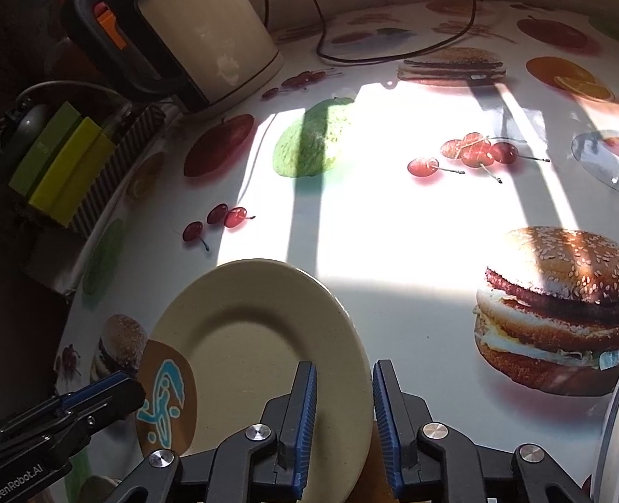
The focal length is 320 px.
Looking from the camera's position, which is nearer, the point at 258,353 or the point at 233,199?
the point at 258,353

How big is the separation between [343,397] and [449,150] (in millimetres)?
154

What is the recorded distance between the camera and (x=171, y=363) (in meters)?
0.17

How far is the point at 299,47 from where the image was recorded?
0.36m

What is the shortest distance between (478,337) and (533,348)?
2.6 cm

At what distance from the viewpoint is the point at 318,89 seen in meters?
0.27

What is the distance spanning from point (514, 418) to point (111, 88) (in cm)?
61.7

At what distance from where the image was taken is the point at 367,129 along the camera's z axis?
215 mm

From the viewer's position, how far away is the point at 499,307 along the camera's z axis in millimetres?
123

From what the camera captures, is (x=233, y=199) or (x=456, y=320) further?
(x=233, y=199)

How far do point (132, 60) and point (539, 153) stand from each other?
0.35 meters

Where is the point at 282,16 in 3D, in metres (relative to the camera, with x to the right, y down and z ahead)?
(-0.055, -0.387, 0.418)

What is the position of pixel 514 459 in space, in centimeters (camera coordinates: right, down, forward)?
(4.9, 4.9, 5.3)

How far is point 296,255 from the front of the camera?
186mm

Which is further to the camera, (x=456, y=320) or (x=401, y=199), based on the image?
(x=401, y=199)

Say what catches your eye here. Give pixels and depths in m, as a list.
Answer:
- beige plate [248, 340]: 0.156 m

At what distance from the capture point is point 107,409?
0.423ft

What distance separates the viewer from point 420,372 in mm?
126
